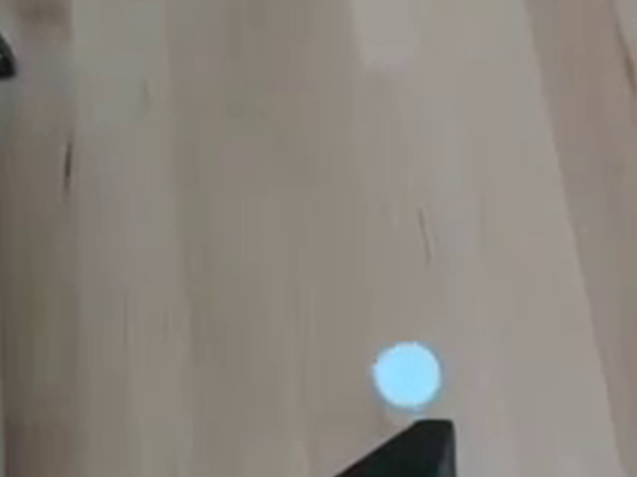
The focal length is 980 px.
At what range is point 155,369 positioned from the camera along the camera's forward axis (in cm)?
46.8

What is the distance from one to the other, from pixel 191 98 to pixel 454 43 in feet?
0.46

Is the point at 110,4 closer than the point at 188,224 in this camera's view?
No

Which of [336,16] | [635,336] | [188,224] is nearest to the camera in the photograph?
[635,336]

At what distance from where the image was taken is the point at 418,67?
52.4cm

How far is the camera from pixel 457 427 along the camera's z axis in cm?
44.6

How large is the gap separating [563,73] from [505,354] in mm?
162

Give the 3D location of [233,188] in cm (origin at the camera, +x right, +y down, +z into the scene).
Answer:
(-3.8, -2.4, 50.2)

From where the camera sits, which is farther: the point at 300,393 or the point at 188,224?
the point at 188,224

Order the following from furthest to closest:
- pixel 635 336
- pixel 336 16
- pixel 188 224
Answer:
pixel 336 16 → pixel 188 224 → pixel 635 336

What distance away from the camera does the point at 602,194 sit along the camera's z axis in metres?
0.49

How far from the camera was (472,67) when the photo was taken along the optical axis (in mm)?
522

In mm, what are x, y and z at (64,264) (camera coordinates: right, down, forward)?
(-113, 13, 492)

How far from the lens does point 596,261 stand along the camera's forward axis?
0.47 meters

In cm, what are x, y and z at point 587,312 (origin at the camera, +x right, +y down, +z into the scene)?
(13.2, 3.6, 46.3)

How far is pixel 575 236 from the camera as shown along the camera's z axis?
48.0 centimetres

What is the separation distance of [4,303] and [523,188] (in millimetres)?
249

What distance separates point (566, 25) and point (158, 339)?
27.0 cm

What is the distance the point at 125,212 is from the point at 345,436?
15.3 cm

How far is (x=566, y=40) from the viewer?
20.70 inches

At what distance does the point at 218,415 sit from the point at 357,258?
0.321 feet

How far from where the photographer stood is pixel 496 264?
0.48 m

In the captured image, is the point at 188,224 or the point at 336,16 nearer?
the point at 188,224
